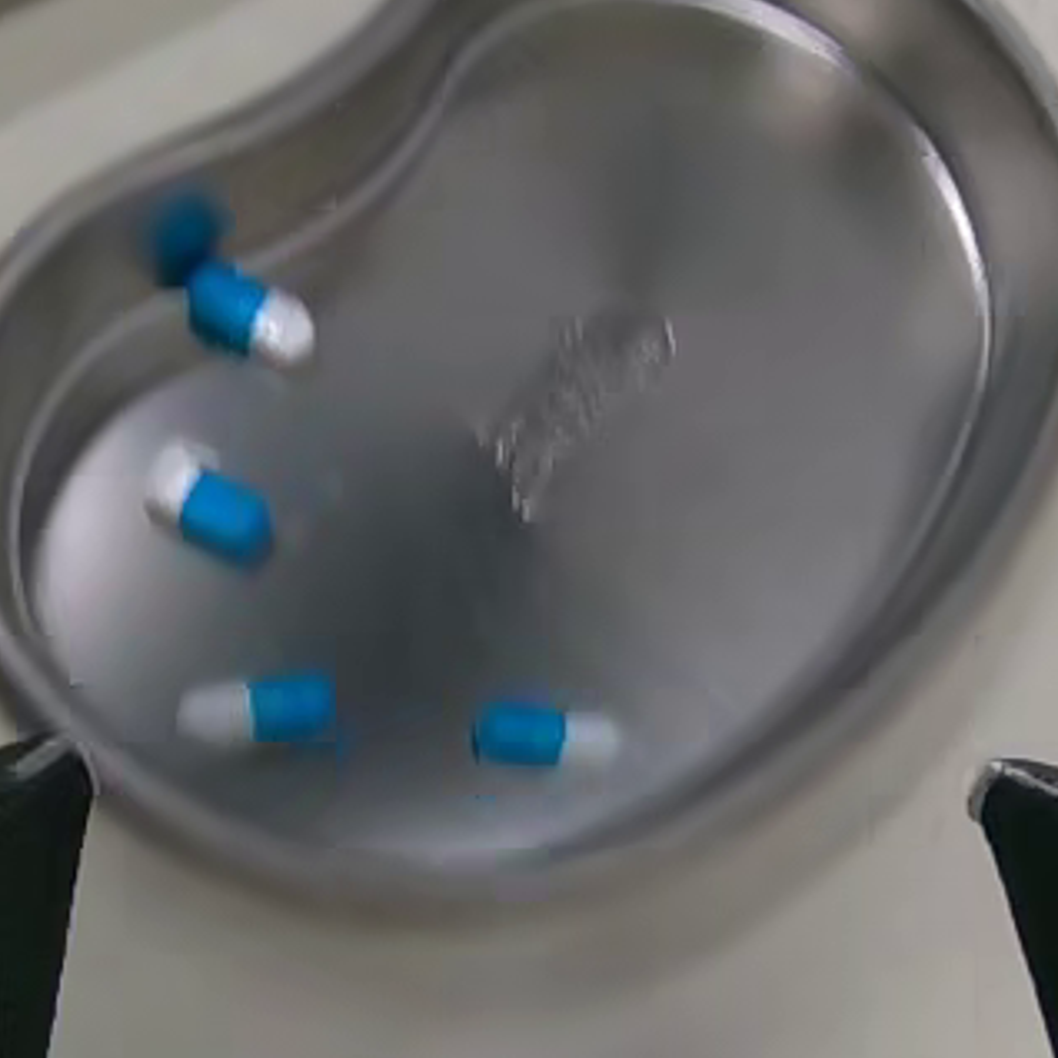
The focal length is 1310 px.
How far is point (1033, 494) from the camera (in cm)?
16.6
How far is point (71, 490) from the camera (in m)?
0.168
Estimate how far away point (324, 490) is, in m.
0.175
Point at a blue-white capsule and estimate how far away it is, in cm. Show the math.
Pixel: (514, 736)
Edge pixels: (474, 735), (620, 735)
Size in the image = 620 − 474 = 146 px
True size ≈ 2.0 cm
Depth = focal length × true size ÷ size in the image = 1310 × 2.0 ÷ 146 = 17.9 cm
